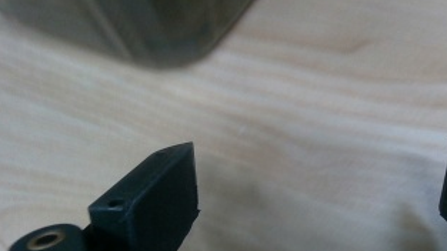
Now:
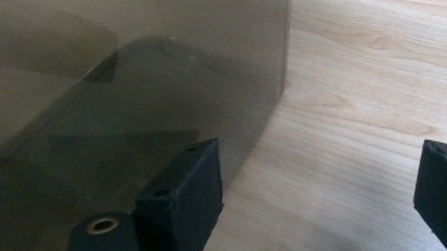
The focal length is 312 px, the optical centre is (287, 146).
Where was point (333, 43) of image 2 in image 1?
out of view
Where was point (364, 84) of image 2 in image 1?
out of view
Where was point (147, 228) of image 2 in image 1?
on the gripper
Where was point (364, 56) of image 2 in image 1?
out of view
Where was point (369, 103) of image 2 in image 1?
out of view
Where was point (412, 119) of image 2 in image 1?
out of view
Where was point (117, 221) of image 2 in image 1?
on the gripper
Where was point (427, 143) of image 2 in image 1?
on the gripper
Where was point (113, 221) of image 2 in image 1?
on the gripper
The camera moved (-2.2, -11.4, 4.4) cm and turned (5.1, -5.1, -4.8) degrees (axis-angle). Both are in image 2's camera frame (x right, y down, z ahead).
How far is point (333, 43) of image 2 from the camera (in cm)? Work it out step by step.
Same point in image 1: out of view, so can't triangulate
Depth ~ 20.7 cm
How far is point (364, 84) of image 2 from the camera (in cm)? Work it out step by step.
Same point in image 1: out of view, so can't triangulate
Depth ~ 18.4 cm
